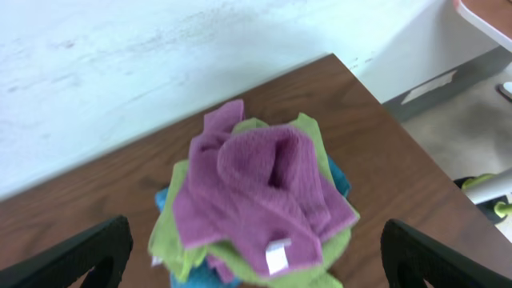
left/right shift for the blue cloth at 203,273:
Left 58 mm.
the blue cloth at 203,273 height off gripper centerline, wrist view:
Down 187 mm.
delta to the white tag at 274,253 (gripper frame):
Right 19 mm; down 123 mm; forward 106 mm.
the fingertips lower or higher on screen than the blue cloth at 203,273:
Higher.
